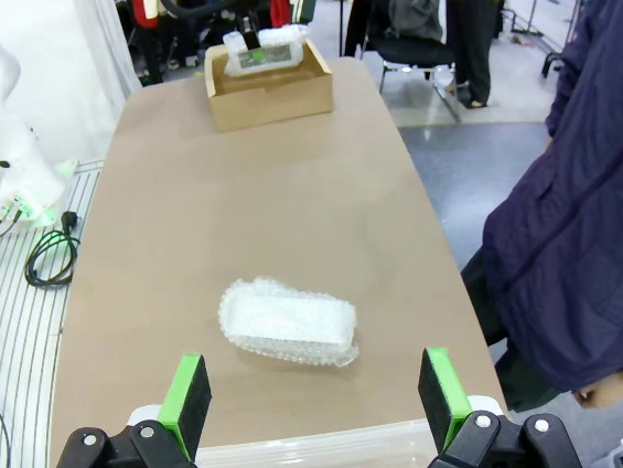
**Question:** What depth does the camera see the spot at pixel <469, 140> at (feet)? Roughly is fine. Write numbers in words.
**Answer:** Seven feet

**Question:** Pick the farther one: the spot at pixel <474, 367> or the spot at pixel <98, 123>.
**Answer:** The spot at pixel <98, 123>

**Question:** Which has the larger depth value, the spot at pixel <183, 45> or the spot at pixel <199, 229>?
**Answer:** The spot at pixel <183, 45>

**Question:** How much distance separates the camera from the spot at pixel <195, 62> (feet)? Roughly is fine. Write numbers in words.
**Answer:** Nine feet

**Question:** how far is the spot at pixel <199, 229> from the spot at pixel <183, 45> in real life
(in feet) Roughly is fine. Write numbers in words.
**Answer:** Nine feet

